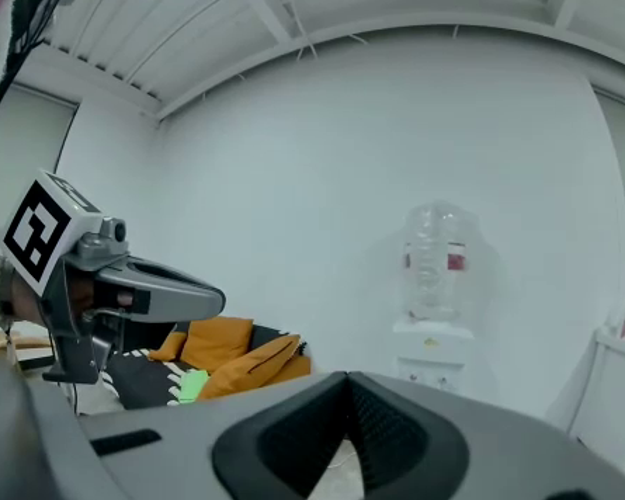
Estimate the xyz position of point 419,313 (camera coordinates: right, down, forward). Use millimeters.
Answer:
(404, 242, 716)

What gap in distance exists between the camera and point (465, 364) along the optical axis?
543 millimetres

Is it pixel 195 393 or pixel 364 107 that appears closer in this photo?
pixel 195 393

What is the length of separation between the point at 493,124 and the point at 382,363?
140.9 centimetres

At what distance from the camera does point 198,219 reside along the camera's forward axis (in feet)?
5.454

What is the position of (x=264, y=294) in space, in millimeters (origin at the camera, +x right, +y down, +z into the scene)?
(-297, 267, 1287)

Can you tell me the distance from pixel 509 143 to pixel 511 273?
0.677 meters

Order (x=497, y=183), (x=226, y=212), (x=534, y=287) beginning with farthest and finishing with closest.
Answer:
(x=226, y=212) > (x=497, y=183) > (x=534, y=287)

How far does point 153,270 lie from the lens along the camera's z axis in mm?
194

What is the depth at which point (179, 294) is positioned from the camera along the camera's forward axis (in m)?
0.154

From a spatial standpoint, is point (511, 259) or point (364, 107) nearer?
point (511, 259)

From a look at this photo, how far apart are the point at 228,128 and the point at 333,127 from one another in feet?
3.329

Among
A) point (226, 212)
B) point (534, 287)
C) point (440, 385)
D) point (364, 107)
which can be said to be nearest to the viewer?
point (440, 385)

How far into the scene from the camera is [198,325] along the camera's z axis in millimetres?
1261

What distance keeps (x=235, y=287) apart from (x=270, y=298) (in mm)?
301

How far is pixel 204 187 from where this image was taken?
1.695m

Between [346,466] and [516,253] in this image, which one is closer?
[516,253]

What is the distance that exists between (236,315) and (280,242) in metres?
0.584

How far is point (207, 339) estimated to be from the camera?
1.189 m

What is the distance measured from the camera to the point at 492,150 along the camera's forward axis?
2.620ft

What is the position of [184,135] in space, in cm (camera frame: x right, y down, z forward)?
(-139.0, -123.0, 204.8)

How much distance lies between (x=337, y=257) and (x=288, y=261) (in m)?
0.302

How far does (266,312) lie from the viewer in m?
1.269
